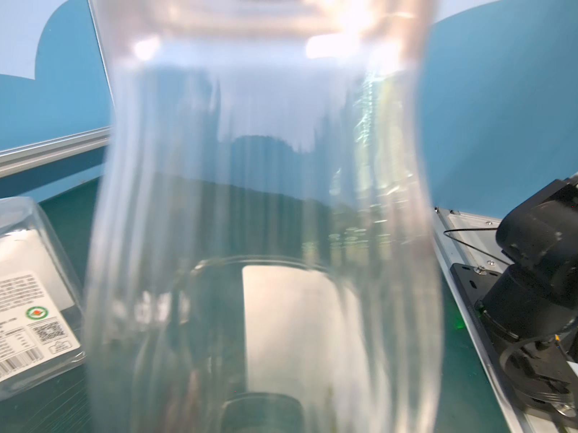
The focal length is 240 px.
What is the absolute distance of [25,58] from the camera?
0.38 meters

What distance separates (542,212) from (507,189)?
0.32m

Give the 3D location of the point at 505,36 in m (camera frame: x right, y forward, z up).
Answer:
(0.317, 0.413, 0.248)

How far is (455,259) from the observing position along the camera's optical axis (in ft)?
1.31

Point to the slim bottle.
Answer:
[262,224]

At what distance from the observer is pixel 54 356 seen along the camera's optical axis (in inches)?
6.15

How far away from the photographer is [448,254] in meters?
0.41

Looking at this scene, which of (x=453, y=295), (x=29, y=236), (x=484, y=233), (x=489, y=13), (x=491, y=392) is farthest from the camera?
(x=484, y=233)

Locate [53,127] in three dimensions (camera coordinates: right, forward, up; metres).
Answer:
(-0.441, 0.427, 0.157)

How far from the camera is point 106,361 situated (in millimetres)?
165

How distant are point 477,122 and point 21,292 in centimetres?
62.3

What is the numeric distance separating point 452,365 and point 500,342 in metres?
0.06

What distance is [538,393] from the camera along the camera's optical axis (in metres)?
0.23

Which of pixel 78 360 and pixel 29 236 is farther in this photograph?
pixel 78 360

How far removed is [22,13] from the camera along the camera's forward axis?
0.36 meters

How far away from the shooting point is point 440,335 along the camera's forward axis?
26.7cm

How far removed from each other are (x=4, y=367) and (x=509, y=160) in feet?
2.29

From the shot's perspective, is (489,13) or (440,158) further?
(440,158)
